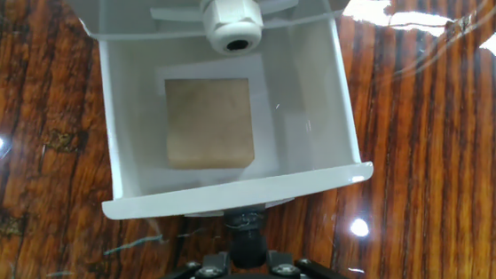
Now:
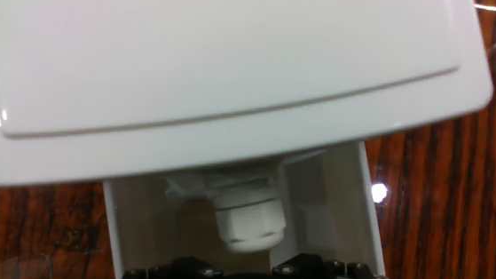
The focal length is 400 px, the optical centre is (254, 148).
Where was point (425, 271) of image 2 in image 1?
[393, 181]
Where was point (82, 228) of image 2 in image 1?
[73, 132]
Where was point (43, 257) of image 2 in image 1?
[33, 156]
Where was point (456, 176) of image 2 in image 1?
[419, 97]
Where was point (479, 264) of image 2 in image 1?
[443, 177]
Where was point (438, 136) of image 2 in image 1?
[402, 62]
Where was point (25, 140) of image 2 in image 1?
out of view
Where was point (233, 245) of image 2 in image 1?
[215, 31]
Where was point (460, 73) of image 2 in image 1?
out of view
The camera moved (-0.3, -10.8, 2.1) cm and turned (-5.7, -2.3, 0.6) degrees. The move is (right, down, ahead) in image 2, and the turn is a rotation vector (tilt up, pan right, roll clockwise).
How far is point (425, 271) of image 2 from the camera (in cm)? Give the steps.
In image 1: (393, 181)
Lens distortion: small
With the camera's turn undone = (393, 181) rotated by (5.7, 2.3, -0.6) degrees = (411, 140)
Shift in y = 140 - 271 = -131 px
Pixels from centre = 140 - 148 = -8 px
Depth = (focal length * move down - pixels from centre * move ahead) / shift = (400 * (-10.8) - (-8) * 2.1) / (-131) = (-4320 - (-16.8)) / (-131) = -4303.2 / (-131) = 32.8 cm
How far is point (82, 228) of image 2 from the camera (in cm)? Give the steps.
In image 1: (73, 132)
Lens distortion: small
With the camera's turn undone = (73, 132) rotated by (5.7, 2.3, -0.6) degrees = (90, 94)
Shift in y = 94 - 228 = -134 px
Pixels from centre = 94 - 148 = -54 px
Depth = (focal length * move down - pixels from centre * move ahead) / shift = (400 * (-10.8) - (-54) * 2.1) / (-134) = (-4320 - (-113.4)) / (-134) = -4206.6 / (-134) = 31.4 cm
